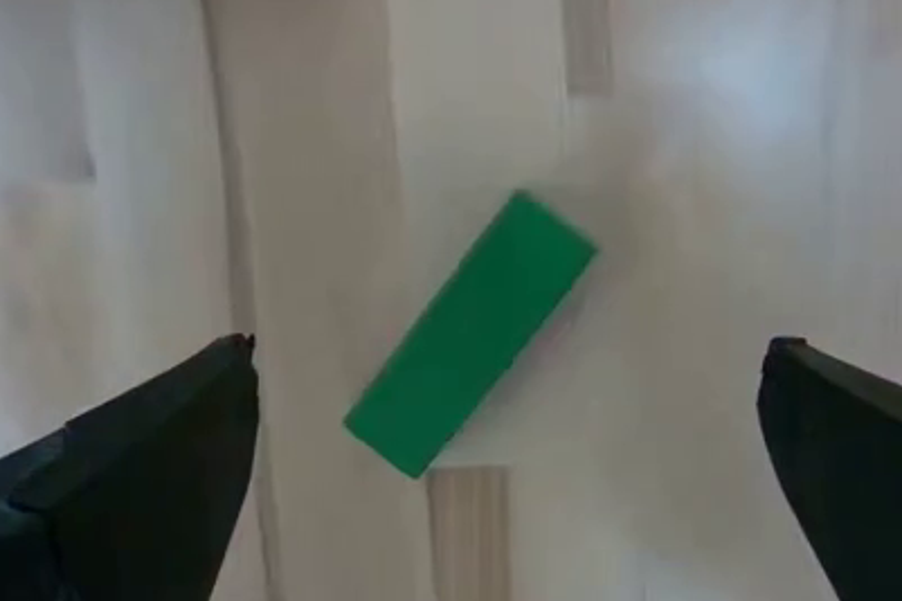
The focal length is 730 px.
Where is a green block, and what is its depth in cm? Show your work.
Location: (527, 257)
Endpoints: (379, 451), (558, 219)
Size in the image = √((558 - 379)² + (451 - 219)²) = 293 px
Physical size ≈ 7.4 cm
Depth = focal length × physical size / size in the image = 730 × 7.4 / 293 = 18.4 cm
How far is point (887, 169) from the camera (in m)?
0.174
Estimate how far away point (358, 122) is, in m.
0.191
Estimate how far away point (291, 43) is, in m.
0.191
